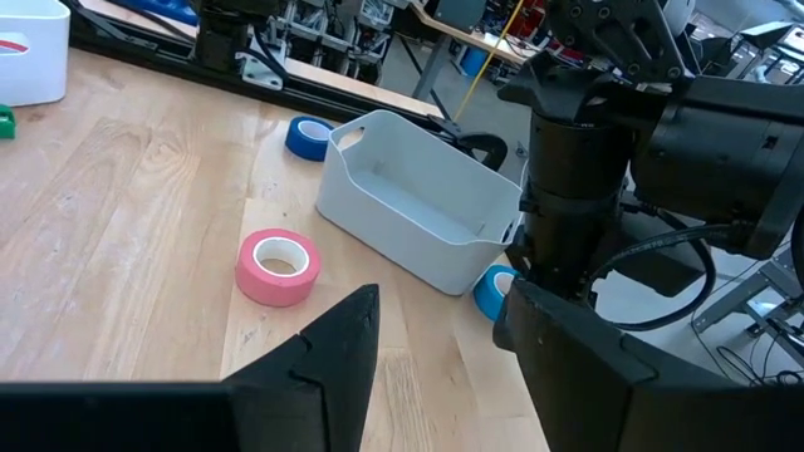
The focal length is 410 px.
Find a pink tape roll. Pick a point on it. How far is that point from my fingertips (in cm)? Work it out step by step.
Where the fingertips would meet: at (443, 297), depth ≈ 10.9 cm
Pink tape roll: at (274, 289), depth ≈ 29.8 cm
Forward = object depth - fingertip depth = 29.8 - 10.9 = 18.9 cm
Right of the fingertips ≈ -10.6 cm
Down from the fingertips ≈ 2.6 cm
Distance = sqrt(forward^2 + right^2 + down^2) = sqrt(18.9^2 + (-10.6)^2 + 2.6^2) = 21.8 cm
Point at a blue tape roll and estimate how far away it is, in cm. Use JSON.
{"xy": [305, 142], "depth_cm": 46.6}
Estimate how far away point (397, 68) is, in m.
3.415
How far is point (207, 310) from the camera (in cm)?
28.4
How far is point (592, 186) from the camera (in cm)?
23.9
